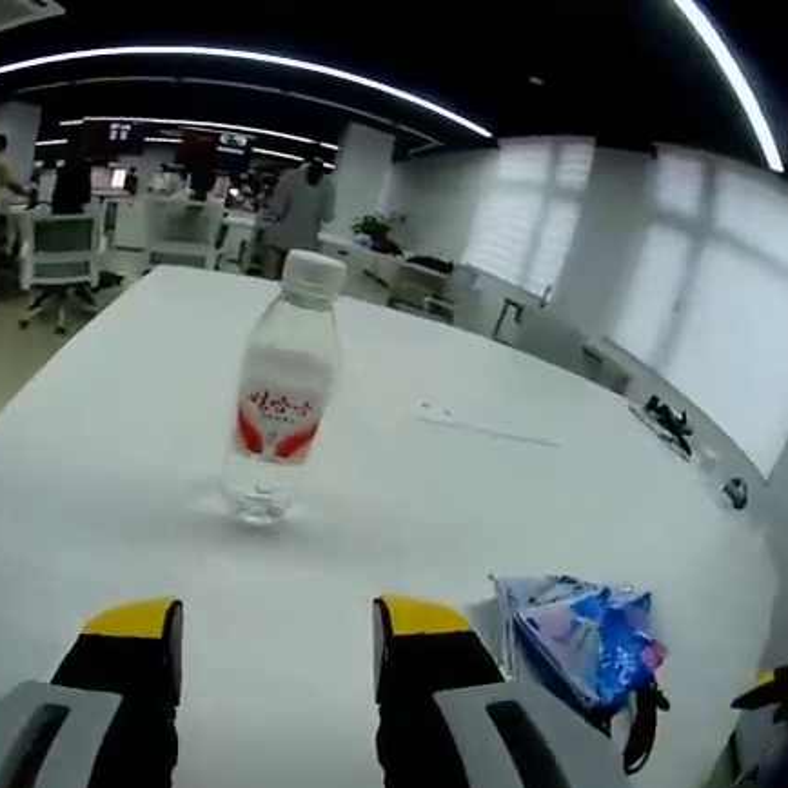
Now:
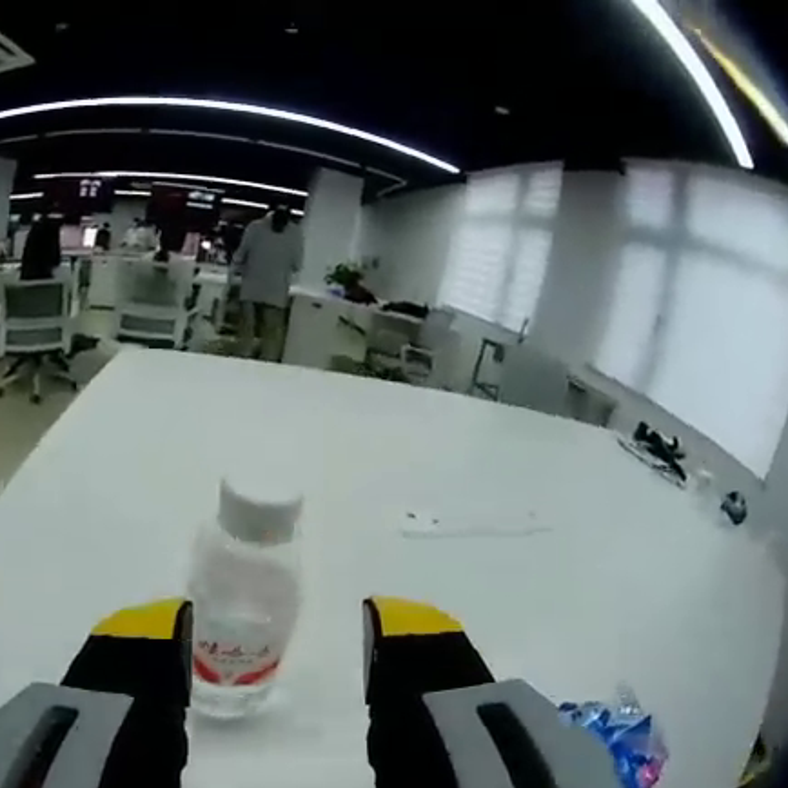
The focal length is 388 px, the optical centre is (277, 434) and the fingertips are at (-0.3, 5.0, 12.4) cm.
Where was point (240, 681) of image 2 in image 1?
[279, 452]
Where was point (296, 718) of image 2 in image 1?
[319, 534]
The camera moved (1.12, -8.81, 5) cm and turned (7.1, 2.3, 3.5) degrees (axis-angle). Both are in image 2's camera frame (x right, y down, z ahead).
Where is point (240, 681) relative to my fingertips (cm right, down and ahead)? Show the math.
Same point in image 1: (279, 452)
Lens distortion: too large to triangulate
Estimated depth ≈ 16.9 cm
Right of the camera ≈ -1.9 cm
Down from the camera ≈ 12.7 cm
From the fingertips = (right, down, depth) − fingertips = (-1.9, 12.7, 16.9) − (-0.3, 5.0, 12.4) = (-1.6, 7.7, 4.5) cm
Between the fingers? no
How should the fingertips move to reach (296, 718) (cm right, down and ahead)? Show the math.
Same point in image 1: (319, 534)
Lens distortion: too large to triangulate
Estimated depth ≈ 21.4 cm
Right of the camera ≈ 1.3 cm
Down from the camera ≈ 19.5 cm
From the fingertips = (right, down, depth) − fingertips = (1.3, 19.5, 21.4) − (-0.3, 5.0, 12.4) = (1.6, 14.5, 9.0) cm
Between the fingers? no
